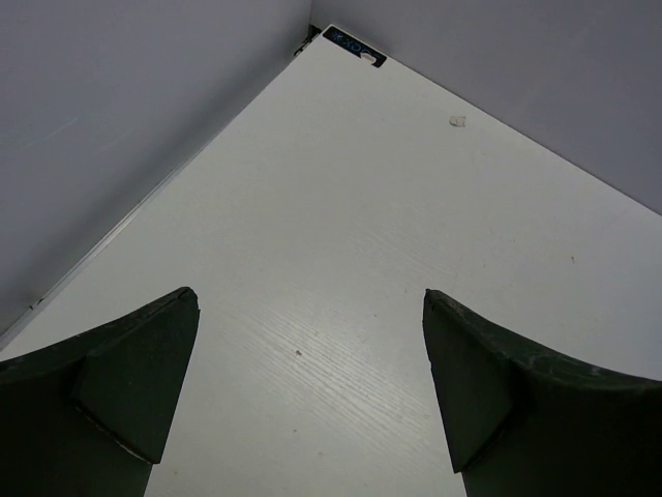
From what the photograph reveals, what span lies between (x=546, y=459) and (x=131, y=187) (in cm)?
52.9

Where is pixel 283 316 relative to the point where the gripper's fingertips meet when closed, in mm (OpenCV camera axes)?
(-39, 56, 314)

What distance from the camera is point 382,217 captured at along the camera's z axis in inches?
21.18

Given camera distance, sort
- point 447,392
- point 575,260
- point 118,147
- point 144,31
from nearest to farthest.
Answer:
1. point 447,392
2. point 144,31
3. point 118,147
4. point 575,260

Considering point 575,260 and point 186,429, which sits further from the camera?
point 575,260

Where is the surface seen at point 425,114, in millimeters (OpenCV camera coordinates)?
(158, -213, 626)

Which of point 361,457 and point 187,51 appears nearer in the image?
point 361,457

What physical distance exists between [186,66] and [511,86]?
0.464 m

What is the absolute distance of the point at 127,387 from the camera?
0.098m

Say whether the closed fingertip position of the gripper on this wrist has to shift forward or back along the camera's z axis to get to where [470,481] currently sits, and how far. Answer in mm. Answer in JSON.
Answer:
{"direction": "back", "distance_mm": 49}

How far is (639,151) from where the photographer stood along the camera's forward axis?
1.896 feet

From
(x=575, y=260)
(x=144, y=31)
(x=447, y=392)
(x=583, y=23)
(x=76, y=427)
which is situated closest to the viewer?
(x=76, y=427)

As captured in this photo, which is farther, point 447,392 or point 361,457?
point 361,457

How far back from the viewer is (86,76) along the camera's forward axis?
0.370 meters

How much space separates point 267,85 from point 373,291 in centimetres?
37.7

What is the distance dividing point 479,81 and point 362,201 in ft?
0.937

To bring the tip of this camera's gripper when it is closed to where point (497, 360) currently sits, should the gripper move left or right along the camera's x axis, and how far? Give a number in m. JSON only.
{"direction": "right", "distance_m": 0.042}

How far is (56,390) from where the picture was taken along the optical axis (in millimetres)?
73

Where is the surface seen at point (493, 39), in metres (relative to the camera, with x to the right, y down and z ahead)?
(0.241, -0.300, 0.568)

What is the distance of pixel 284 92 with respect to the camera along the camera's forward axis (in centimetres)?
59.8

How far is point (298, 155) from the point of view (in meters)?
0.556

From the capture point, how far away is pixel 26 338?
412mm

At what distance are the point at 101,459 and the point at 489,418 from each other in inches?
3.33

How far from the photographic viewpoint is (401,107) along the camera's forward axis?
2.049 feet

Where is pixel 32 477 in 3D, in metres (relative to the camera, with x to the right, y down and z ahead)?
(-0.051, 0.039, 0.071)

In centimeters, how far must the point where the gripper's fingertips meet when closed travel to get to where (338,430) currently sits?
32.3

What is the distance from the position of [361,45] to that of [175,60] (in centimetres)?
33.4
